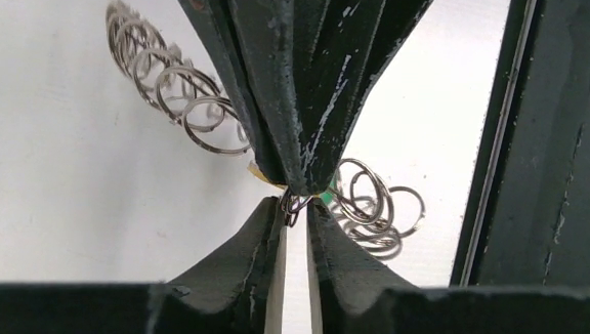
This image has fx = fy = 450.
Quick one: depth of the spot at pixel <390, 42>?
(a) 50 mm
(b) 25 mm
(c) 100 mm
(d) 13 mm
c

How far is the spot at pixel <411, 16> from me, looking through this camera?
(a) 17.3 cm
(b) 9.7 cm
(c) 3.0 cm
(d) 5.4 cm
b

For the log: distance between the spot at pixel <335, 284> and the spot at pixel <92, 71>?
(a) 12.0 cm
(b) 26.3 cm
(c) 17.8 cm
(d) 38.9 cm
b

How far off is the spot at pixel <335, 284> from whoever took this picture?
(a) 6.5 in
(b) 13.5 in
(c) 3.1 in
c

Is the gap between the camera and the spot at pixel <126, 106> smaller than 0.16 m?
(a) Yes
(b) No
b

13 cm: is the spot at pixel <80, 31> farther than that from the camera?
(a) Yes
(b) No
a

